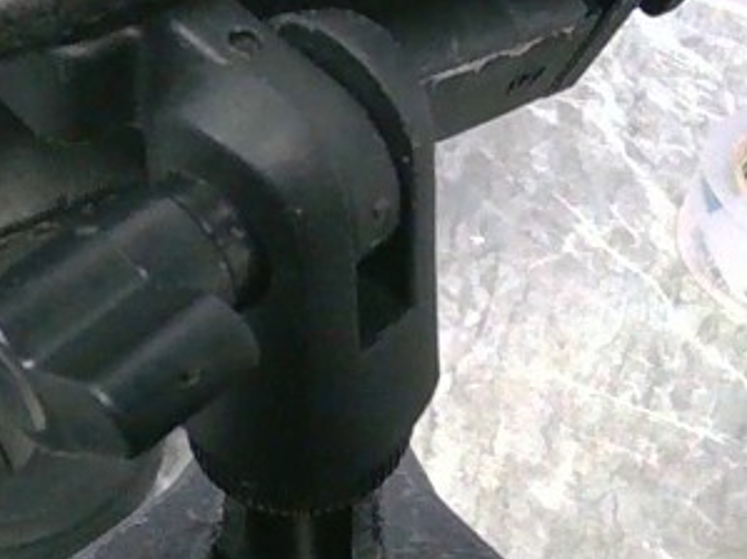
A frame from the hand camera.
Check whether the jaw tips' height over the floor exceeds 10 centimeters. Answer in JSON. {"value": true}
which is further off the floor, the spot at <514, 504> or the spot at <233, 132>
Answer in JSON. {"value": "spot at <233, 132>"}
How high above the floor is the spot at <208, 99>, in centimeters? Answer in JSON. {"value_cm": 30.0}
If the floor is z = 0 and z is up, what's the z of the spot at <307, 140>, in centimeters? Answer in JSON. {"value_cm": 29.8}
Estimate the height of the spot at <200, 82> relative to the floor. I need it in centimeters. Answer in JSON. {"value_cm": 30.0}
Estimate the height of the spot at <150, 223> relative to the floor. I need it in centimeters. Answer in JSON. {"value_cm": 29.4}
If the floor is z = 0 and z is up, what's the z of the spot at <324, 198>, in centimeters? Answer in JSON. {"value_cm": 29.4}
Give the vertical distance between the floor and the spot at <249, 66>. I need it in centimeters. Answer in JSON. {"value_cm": 30.0}
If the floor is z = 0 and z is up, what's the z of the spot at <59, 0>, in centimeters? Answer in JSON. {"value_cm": 30.8}
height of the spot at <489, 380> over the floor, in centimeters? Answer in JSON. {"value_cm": 0.0}
